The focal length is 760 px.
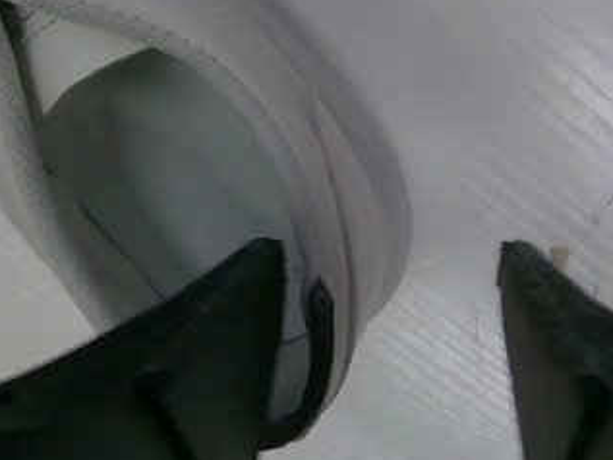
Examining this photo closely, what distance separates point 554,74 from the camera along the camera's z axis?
198 millimetres

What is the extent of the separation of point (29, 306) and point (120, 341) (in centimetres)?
14.9

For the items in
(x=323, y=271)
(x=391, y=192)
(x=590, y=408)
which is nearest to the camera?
(x=590, y=408)

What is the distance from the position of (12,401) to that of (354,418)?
17.0 centimetres

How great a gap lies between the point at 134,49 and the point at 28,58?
2.0 cm

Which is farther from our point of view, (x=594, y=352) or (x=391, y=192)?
(x=391, y=192)

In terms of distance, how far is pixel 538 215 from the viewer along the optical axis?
21.1cm

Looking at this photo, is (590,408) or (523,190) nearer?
(590,408)

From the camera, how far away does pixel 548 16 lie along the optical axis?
0.635 feet

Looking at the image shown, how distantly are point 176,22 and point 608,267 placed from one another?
14.6cm

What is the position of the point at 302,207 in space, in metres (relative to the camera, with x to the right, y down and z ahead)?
(0.000, -0.004, 0.146)

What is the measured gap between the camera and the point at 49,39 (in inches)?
5.36

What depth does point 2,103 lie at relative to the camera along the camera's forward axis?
5.54 inches

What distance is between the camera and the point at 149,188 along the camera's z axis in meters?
0.20

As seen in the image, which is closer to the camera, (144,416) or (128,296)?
(144,416)

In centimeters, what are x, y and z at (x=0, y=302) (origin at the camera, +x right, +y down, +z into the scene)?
(-8.8, 2.1, 23.8)

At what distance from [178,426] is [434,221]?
13.7cm

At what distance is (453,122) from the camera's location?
206mm

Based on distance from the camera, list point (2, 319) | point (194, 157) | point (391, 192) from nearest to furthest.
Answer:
point (194, 157), point (391, 192), point (2, 319)

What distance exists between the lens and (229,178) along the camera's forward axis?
0.20 m

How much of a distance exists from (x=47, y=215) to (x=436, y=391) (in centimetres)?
13.0

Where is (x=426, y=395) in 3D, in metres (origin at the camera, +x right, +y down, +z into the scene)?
(0.037, 0.051, 0.234)

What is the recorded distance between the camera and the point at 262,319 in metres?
0.13
